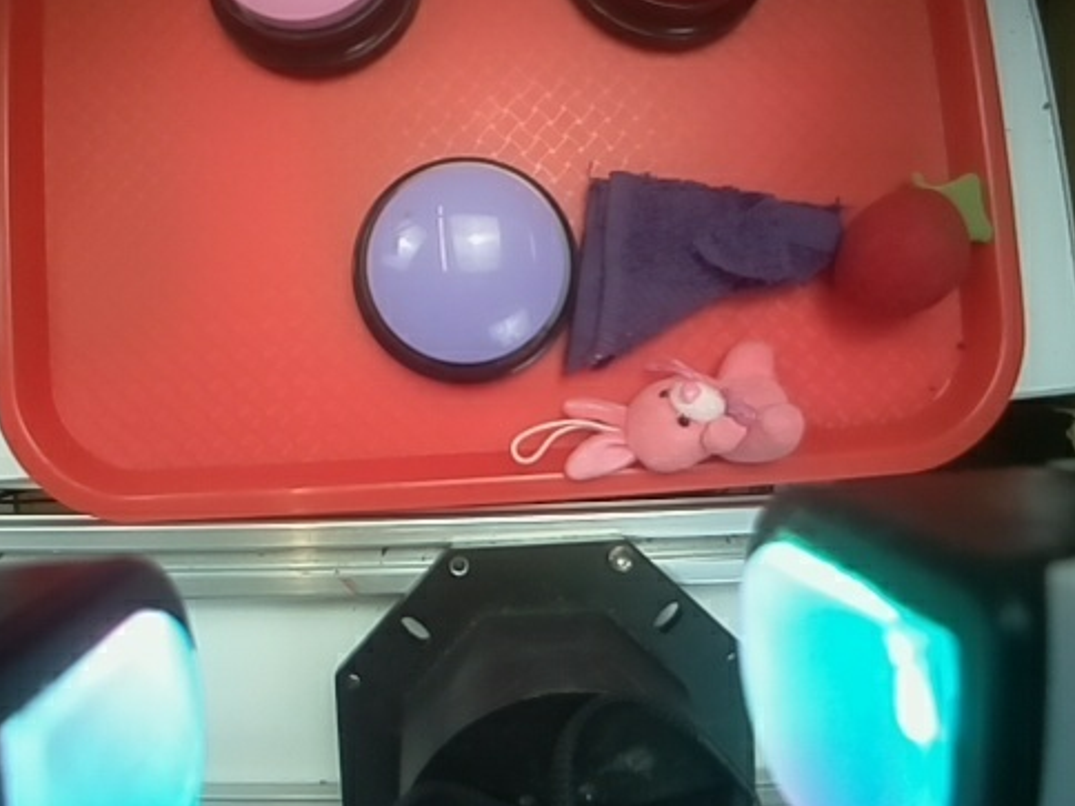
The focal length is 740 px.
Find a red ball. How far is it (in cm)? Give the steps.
Pixel: (902, 260)
Edge pixels: (834, 287), (963, 223)
Apparent size = √((963 − 834)² + (287 − 223)²) = 144 px
Real size ≈ 5.2 cm
Distance from the camera = focal length × real size ÷ apparent size = 740 × 5.2 ÷ 144 = 26.7 cm
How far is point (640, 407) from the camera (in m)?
0.273
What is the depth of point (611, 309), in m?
0.283
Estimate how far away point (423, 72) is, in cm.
29.9
